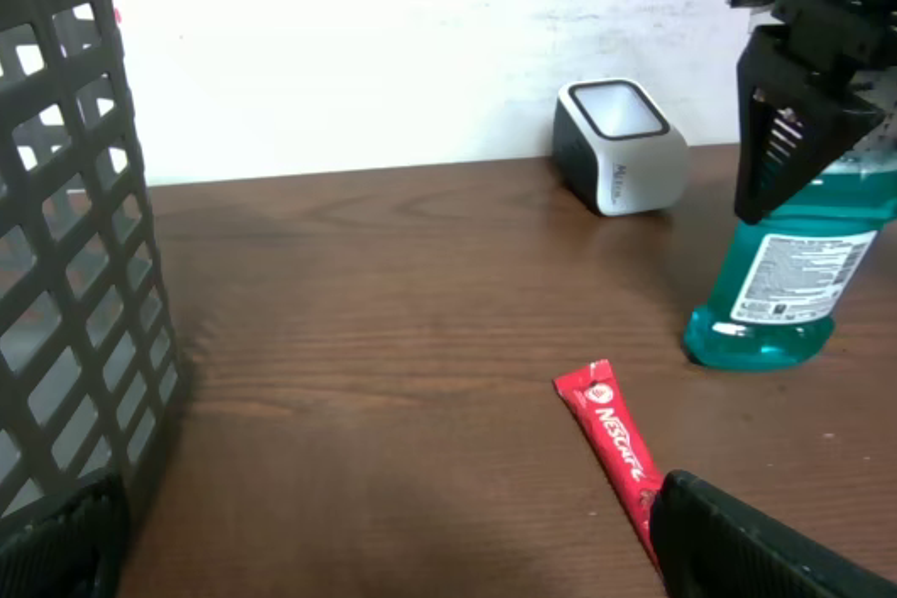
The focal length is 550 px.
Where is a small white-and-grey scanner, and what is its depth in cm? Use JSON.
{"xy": [621, 153], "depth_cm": 45.3}
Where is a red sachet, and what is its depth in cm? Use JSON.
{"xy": [588, 388], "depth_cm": 31.3}
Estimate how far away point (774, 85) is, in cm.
23.4
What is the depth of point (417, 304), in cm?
40.3
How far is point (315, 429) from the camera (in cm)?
31.3
